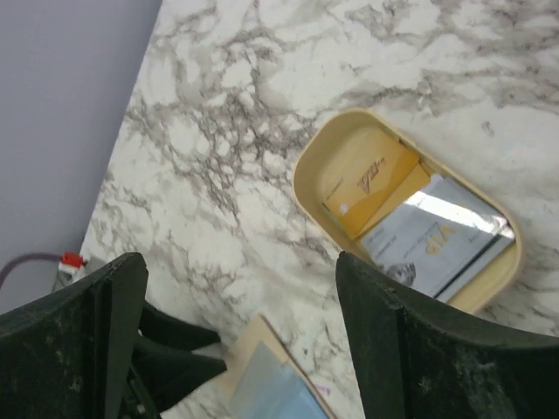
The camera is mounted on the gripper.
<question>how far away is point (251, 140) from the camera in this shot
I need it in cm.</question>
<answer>45.6 cm</answer>
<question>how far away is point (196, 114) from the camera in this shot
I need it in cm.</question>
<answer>53.1 cm</answer>
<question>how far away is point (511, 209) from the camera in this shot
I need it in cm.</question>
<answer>28.3 cm</answer>
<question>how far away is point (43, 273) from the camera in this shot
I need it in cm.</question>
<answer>73.1 cm</answer>
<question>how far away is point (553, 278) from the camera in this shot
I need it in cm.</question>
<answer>26.3 cm</answer>
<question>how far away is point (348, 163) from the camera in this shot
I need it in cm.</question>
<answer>35.8 cm</answer>
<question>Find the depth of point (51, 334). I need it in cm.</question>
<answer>7.7 cm</answer>
